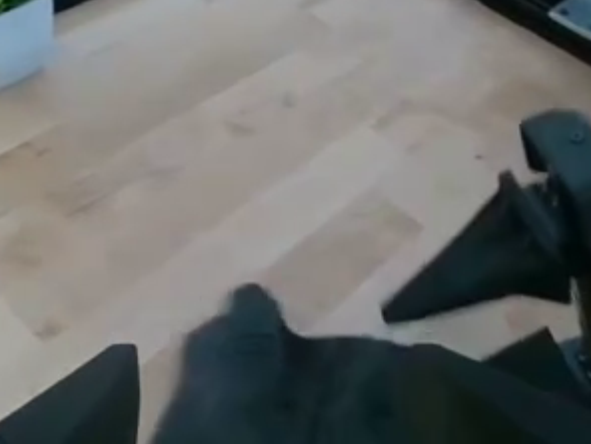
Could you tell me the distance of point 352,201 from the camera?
1.537ft

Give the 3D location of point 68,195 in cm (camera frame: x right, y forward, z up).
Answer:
(-15.2, 41.8, 1.8)

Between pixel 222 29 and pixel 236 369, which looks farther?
pixel 222 29

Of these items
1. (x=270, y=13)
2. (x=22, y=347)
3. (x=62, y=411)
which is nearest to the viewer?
(x=62, y=411)

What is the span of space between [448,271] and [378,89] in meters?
0.30

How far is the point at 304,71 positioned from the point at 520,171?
187 mm

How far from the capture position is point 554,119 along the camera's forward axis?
10.23 inches

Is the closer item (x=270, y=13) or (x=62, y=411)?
(x=62, y=411)

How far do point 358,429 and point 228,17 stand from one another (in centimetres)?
38.0

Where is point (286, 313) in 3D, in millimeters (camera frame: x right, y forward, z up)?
(-7, 398, -56)

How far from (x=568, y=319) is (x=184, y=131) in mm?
291

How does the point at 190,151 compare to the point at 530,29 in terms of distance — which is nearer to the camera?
the point at 190,151

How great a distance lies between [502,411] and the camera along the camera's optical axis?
0.08 m

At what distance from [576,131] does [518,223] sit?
44 mm

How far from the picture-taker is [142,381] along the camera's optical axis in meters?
0.35

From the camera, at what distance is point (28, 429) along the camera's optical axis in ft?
0.23

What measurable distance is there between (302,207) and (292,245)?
3.5 centimetres

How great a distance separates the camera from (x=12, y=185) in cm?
41.4

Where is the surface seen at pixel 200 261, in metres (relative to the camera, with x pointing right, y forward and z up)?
(-0.061, 0.408, -0.025)

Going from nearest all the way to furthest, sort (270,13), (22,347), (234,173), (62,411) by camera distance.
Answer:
1. (62,411)
2. (22,347)
3. (234,173)
4. (270,13)

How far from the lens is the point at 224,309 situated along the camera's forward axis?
1.276 ft

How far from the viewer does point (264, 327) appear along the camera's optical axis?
15.17 inches

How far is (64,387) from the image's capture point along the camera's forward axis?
0.278 feet
